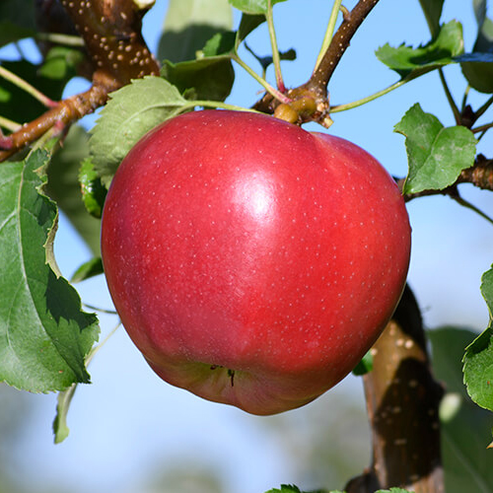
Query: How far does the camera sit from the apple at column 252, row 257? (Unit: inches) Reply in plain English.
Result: Depth: 10.1 inches.
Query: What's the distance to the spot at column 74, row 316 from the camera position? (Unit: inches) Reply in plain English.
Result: That's 10.9 inches.
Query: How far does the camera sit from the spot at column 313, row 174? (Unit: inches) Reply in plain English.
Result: I'd say 10.4 inches.
